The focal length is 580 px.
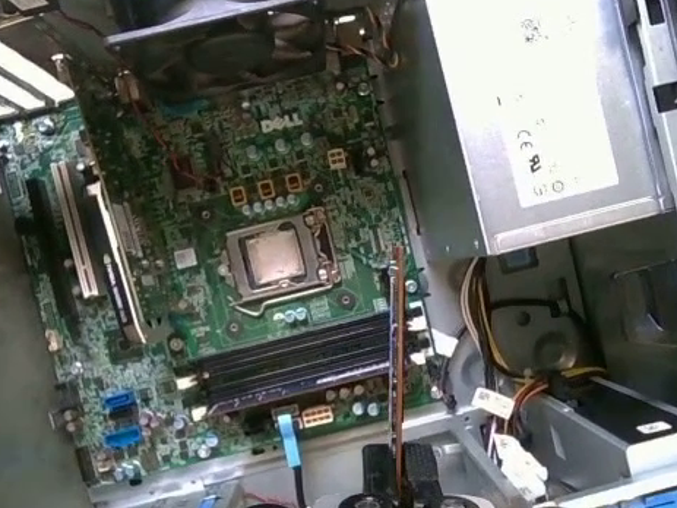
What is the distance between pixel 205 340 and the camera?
0.375 m

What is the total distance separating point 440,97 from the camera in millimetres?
252

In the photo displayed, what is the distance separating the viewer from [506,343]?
388 mm

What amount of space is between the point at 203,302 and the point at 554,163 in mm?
234

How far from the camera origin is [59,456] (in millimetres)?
354

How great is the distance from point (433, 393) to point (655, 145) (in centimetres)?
20.7

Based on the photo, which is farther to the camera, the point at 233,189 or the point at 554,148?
the point at 233,189

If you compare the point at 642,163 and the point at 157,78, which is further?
the point at 157,78

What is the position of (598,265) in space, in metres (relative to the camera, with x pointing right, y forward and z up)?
(0.158, 0.347, -0.007)

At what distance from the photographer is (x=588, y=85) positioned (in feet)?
0.785

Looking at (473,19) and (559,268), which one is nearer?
(473,19)

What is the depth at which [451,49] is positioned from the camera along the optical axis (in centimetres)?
23.9

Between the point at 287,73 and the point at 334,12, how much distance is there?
1.61 inches

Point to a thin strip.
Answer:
[396,349]

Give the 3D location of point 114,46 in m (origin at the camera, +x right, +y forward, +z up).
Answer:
(-0.090, 0.239, 0.084)

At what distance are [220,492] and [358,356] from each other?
0.419 ft

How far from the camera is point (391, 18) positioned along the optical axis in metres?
0.305

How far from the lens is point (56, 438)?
356mm
